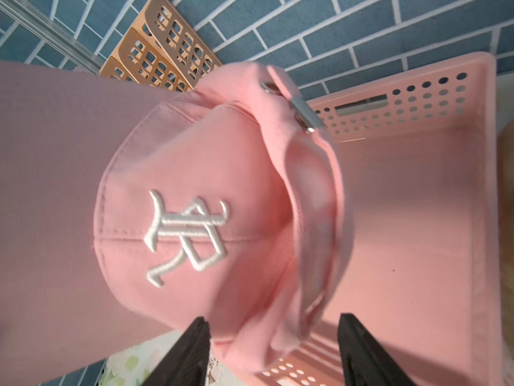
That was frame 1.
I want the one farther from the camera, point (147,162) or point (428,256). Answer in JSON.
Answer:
{"answer": "point (428,256)"}
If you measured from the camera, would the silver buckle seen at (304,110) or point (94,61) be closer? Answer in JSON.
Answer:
{"answer": "silver buckle seen at (304,110)"}
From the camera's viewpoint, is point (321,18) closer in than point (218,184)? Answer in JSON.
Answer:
{"answer": false}
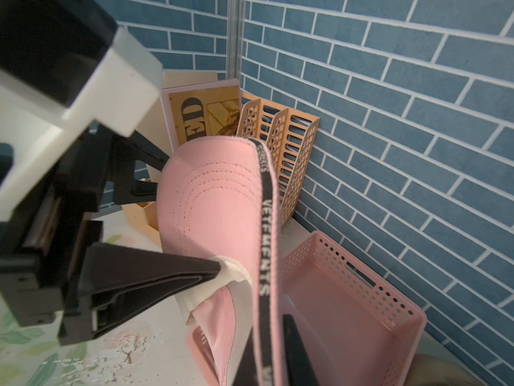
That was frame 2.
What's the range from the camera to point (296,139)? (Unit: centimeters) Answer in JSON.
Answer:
{"answer_cm": 58.9}
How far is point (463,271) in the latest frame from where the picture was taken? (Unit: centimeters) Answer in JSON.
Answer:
{"answer_cm": 37.5}
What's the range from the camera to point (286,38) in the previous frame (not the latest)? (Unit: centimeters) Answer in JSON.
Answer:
{"answer_cm": 35.7}
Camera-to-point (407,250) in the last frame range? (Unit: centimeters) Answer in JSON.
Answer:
{"answer_cm": 44.9}
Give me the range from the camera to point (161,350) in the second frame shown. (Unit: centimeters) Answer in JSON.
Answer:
{"answer_cm": 36.8}
